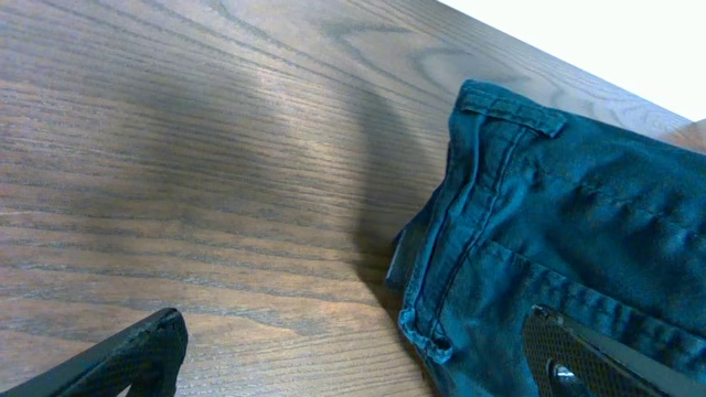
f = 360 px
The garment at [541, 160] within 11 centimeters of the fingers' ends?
No.
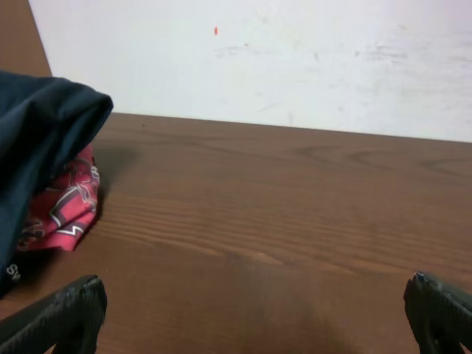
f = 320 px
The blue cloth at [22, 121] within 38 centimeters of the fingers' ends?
Yes.
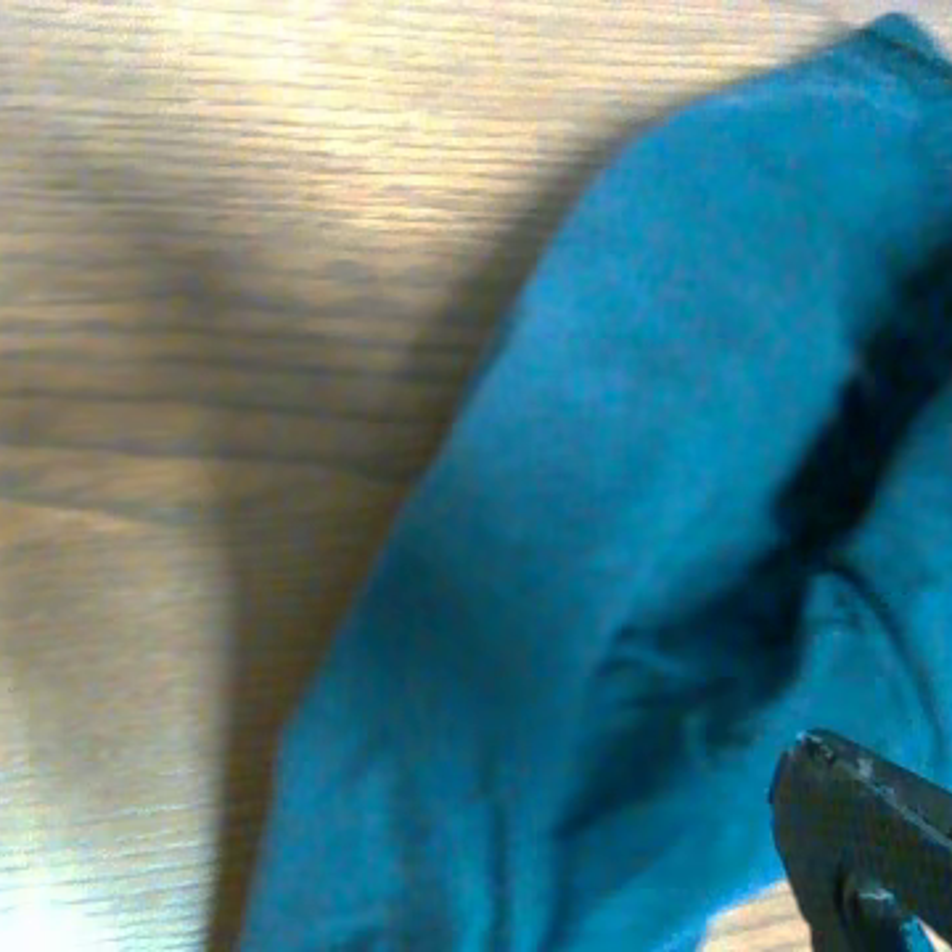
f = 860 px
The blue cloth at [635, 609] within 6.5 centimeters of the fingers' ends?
No.
